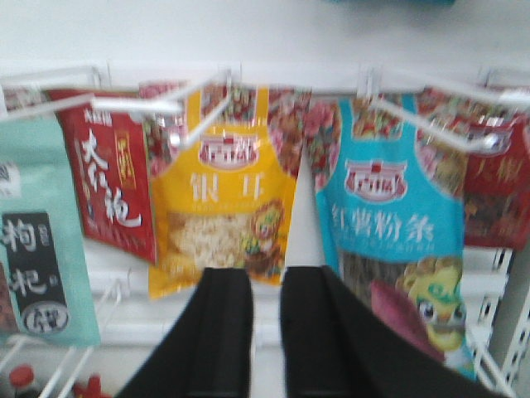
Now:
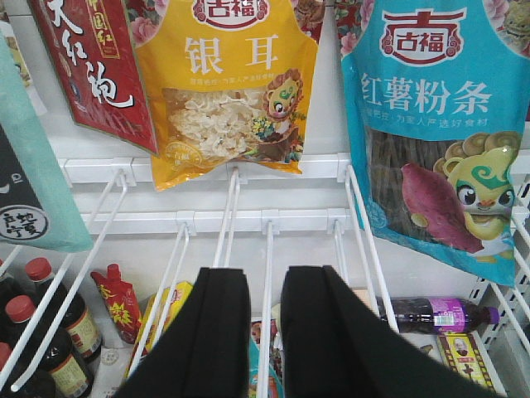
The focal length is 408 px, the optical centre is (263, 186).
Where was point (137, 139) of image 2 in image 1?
[139, 252]
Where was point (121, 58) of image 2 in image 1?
[137, 187]
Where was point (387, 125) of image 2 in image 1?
[355, 247]
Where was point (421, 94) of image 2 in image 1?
[379, 224]
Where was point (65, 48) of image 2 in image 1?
[90, 178]
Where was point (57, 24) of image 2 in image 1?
[87, 160]
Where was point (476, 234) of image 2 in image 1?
[439, 346]
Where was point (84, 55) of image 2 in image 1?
[105, 184]
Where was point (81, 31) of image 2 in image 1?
[107, 166]
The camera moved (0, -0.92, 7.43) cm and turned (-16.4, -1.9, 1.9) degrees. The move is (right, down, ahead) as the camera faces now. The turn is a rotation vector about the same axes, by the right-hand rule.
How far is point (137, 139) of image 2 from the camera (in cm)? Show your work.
Match in image 1: (139, 252)
Lens distortion: small
Without the rotation = (139, 252) rotated by (16.4, 1.9, -1.9) degrees = (155, 138)
Shift in x = 155 - 137 = 18 px
Pixels from centre = 155 - 263 = -108 px
Depth = (focal length · move right - pixels from centre · move ahead) / shift = (408 · 0 - (-108) · 7.43) / 18 = (0 - (-802.44)) / 18 = 802.44 / 18 = 44.6 cm
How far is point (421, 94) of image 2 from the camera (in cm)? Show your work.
Match in image 1: (379, 224)
Lens distortion: small
Without the rotation = (379, 224) rotated by (16.4, 1.9, -1.9) degrees = (395, 102)
Shift in x = 395 - 421 = -26 px
Pixels from centre = 395 - 263 = 132 px
Depth = (focal length · move right - pixels from centre · move ahead) / shift = (408 · 0 - 132 · 7.43) / (-26) = (0 - 980.76) / (-26) = -980.76 / (-26) = 37.7 cm
